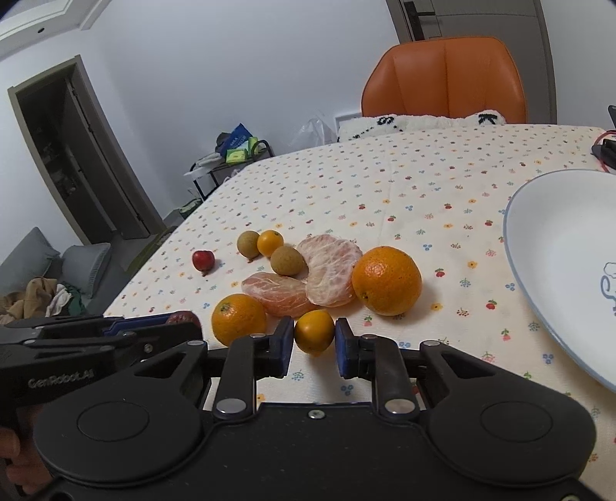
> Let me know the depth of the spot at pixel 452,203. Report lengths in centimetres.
24.5 cm
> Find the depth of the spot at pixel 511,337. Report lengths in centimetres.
13.2 cm
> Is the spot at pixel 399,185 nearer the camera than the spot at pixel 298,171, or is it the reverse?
the spot at pixel 399,185
